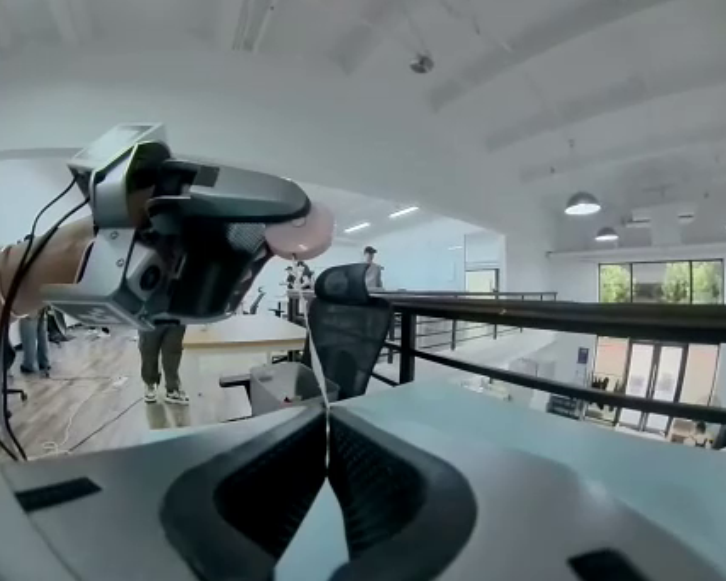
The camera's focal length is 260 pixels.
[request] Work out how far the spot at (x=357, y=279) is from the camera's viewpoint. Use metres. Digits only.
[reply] 1.01
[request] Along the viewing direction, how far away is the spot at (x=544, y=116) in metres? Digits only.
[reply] 2.97
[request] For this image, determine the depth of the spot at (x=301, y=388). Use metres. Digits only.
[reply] 1.13
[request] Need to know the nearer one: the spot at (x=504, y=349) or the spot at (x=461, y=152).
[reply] spot at (x=461, y=152)
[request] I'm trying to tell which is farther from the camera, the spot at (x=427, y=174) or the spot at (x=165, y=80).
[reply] spot at (x=427, y=174)
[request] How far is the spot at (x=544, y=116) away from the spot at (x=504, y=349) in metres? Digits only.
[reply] 3.83
